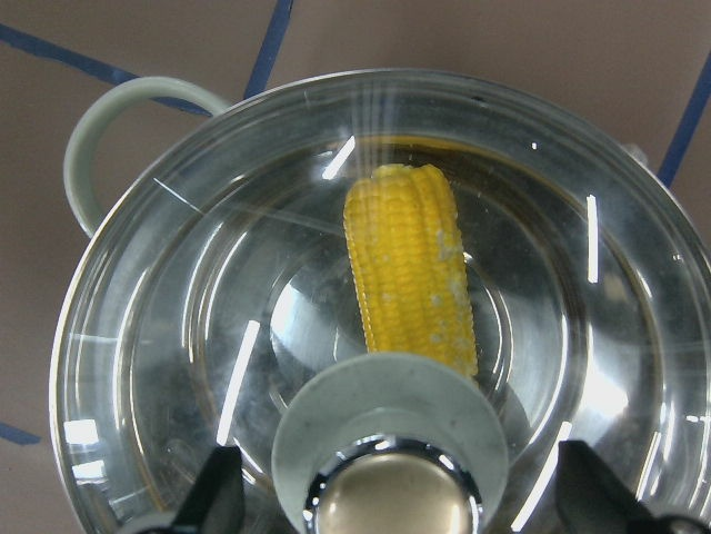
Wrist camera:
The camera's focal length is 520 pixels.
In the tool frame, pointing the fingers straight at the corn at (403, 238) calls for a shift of 0.7 cm to the right and 6.3 cm up.
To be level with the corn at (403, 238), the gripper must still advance 6.5 cm.
